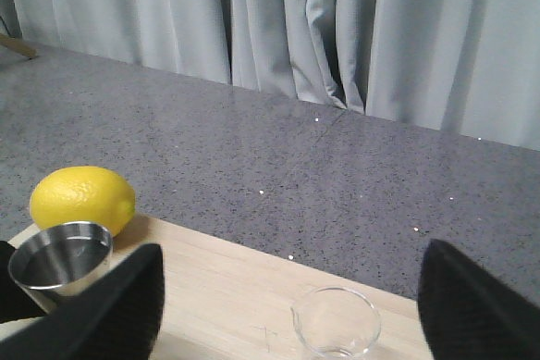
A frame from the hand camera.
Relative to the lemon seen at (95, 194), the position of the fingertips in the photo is lower.
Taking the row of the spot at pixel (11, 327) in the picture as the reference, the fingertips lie above it.
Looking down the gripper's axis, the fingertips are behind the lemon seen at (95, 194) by 9 inches.
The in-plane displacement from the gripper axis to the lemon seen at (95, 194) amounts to 6 inches left and 3 inches down.
